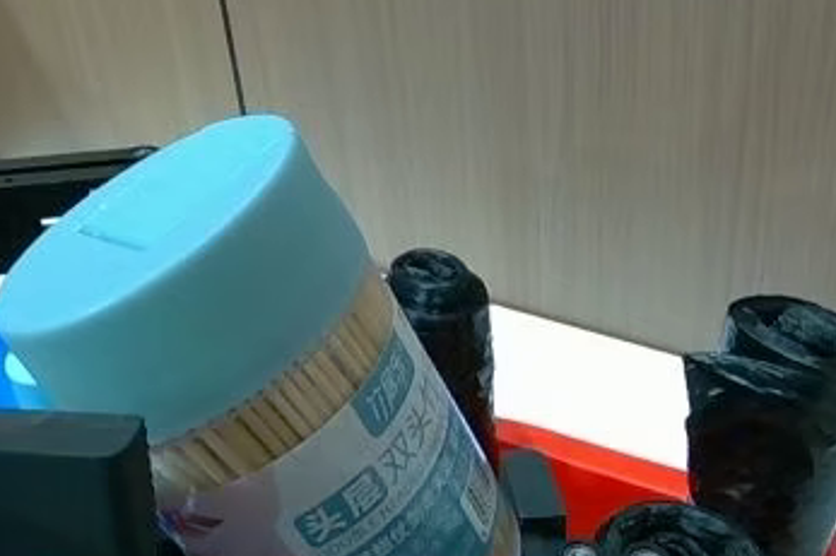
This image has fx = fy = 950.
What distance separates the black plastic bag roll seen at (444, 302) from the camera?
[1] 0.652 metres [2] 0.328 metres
2
